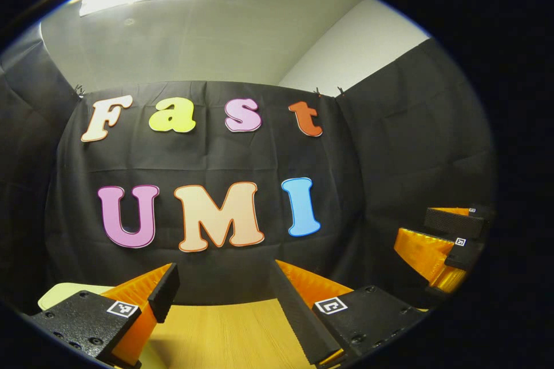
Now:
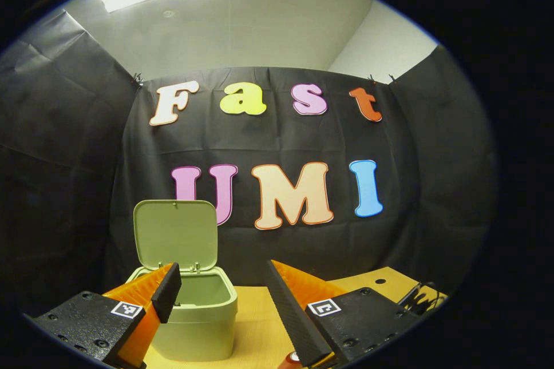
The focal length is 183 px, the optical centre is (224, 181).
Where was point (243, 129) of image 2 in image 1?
[170, 147]
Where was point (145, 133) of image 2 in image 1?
[76, 149]
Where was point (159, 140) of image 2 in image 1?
[89, 157]
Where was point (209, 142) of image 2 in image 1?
[134, 161]
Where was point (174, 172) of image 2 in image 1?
[100, 191]
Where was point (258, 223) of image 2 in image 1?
[183, 246]
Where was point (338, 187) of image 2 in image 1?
[269, 207]
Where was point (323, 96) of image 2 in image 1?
[259, 111]
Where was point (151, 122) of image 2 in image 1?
[82, 138]
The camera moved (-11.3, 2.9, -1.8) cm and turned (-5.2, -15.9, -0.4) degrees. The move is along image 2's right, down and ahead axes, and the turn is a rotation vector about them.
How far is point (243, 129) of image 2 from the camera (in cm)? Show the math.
Same point in image 1: (170, 147)
Lens distortion: too large to triangulate
Estimated depth ≈ 79.6 cm
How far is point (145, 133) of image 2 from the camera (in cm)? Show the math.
Same point in image 1: (76, 149)
Lens distortion: too large to triangulate
Estimated depth ≈ 87.7 cm
